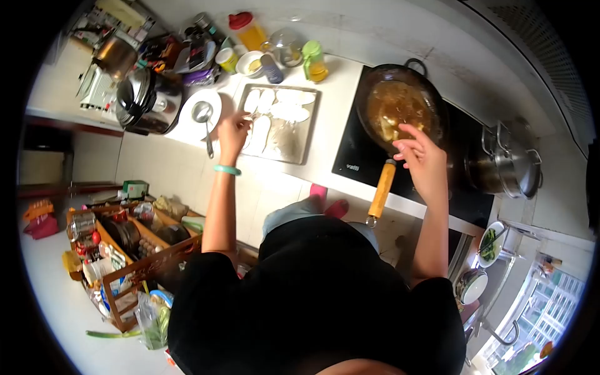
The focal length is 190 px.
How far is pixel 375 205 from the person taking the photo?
1.419 feet

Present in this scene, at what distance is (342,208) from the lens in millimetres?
1338

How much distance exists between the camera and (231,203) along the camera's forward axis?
0.399 metres

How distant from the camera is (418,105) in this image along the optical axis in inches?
20.77

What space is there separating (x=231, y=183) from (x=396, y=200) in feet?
1.767

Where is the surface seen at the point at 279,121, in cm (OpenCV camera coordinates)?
(-10.5, -23.8, 65.9)

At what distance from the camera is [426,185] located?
26.6 centimetres

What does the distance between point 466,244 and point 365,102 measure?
0.796 meters

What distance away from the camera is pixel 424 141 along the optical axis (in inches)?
10.34

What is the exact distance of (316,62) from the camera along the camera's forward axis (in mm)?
563

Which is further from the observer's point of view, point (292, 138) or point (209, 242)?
point (292, 138)

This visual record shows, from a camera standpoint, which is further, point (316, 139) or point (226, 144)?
point (316, 139)

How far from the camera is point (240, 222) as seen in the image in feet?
4.993

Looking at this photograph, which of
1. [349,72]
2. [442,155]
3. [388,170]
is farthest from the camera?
[349,72]

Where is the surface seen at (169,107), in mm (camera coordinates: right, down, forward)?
(-637, -367, 650)

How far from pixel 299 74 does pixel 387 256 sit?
1.505m

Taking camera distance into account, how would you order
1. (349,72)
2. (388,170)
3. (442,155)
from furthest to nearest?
(349,72) > (388,170) > (442,155)

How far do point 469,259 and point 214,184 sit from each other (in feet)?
3.330

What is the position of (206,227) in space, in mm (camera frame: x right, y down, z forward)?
(-221, 88, 367)

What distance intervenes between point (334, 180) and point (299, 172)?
0.123 meters

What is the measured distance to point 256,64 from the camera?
62.1 cm

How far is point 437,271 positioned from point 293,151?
0.559 metres
